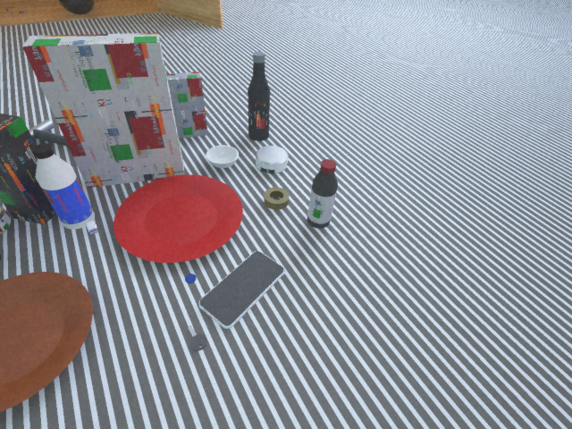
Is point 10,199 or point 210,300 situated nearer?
point 210,300

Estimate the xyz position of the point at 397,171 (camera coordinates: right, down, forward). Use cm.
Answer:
(30.0, -11.7, 90.8)

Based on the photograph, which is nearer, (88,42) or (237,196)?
(88,42)

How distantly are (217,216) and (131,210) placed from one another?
18.4cm

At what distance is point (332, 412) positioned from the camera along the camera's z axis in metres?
0.48

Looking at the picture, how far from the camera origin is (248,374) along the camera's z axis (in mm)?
512

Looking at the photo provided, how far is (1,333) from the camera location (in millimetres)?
531

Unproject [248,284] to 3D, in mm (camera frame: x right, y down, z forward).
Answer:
(-70, 128, 616)

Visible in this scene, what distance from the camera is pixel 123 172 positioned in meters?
0.79

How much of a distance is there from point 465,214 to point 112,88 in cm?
81.5

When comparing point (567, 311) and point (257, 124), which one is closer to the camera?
point (567, 311)

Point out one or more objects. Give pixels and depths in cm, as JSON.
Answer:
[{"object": "box", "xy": [110, 104], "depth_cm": 67.2}, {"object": "bottle", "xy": [258, 100], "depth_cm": 88.6}, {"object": "can", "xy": [271, 159], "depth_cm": 85.2}]

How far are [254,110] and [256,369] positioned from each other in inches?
25.59

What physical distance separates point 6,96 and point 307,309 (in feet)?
3.84

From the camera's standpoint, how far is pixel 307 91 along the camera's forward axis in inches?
48.17

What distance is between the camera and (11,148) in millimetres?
596

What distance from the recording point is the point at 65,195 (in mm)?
639

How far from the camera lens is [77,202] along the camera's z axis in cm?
66.4
